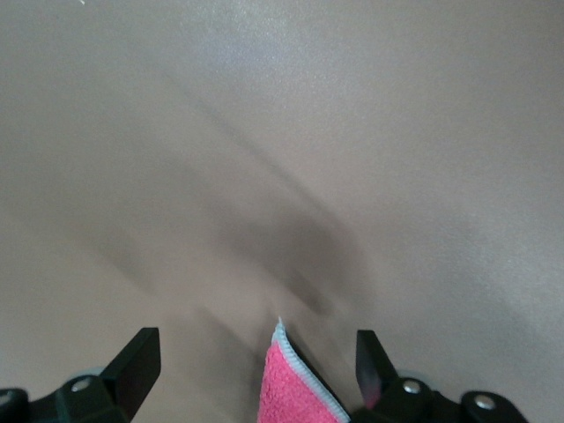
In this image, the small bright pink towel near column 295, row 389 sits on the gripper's right.
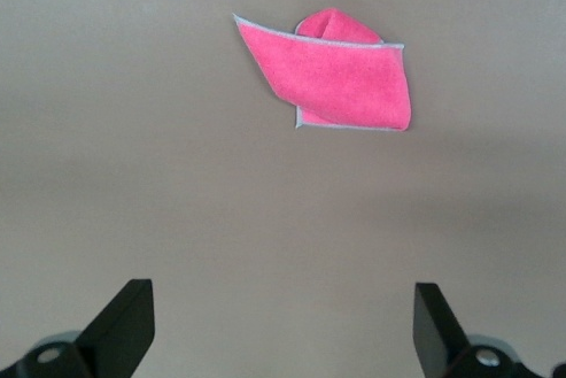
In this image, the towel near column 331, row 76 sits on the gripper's right.
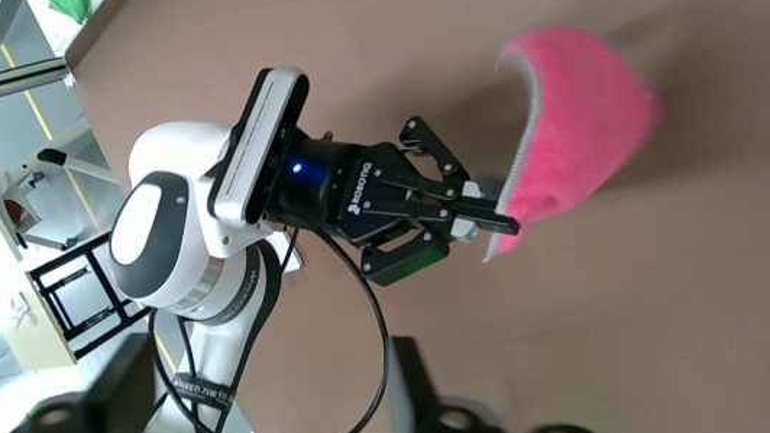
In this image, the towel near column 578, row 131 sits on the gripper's right.
